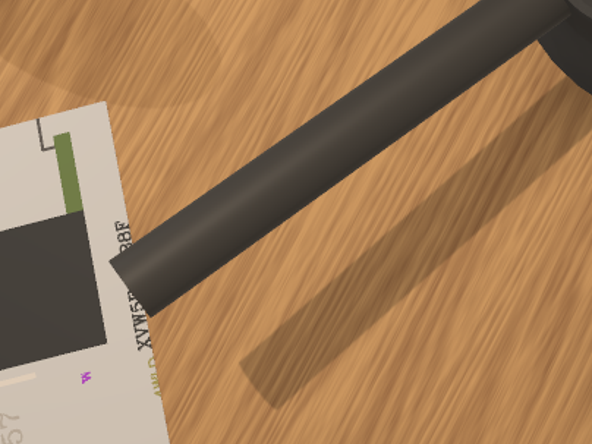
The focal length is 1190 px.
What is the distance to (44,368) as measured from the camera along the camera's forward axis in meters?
0.495

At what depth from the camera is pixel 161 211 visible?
1.629ft

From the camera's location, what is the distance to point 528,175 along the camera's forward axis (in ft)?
1.532

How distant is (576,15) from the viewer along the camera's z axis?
1.262 feet

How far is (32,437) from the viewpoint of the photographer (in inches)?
19.34

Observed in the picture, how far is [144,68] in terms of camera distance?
0.509m

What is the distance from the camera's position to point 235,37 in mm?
503

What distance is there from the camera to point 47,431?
0.490 meters

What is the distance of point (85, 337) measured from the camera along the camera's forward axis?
0.494 metres
